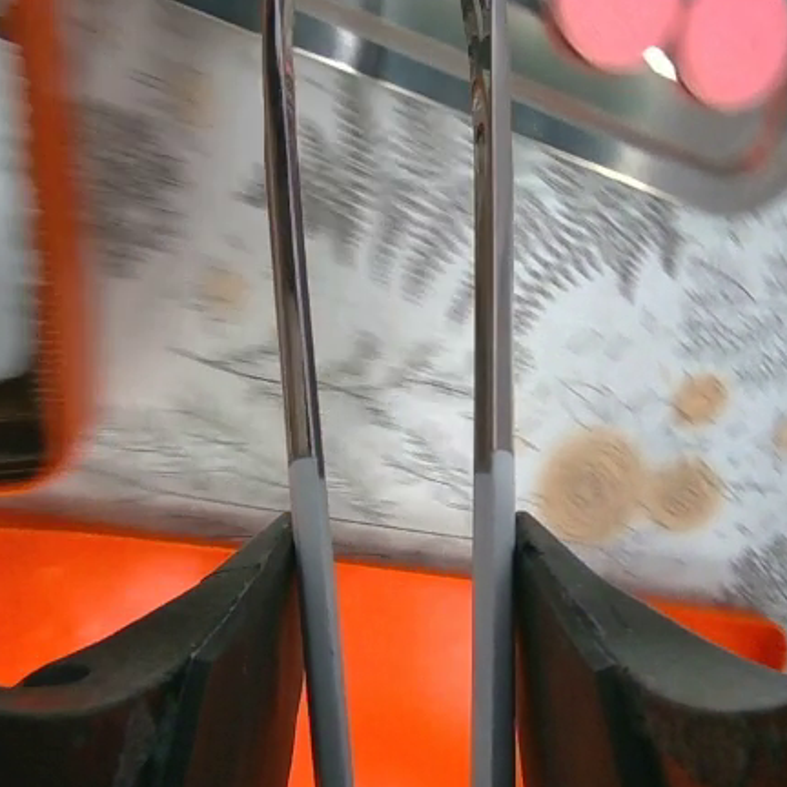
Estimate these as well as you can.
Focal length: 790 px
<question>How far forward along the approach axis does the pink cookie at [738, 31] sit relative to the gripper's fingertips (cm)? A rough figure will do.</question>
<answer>19 cm</answer>
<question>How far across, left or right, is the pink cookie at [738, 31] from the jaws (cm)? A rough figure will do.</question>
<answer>11 cm right</answer>
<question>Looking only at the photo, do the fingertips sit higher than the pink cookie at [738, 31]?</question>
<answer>no</answer>
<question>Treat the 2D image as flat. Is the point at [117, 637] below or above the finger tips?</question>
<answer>below</answer>
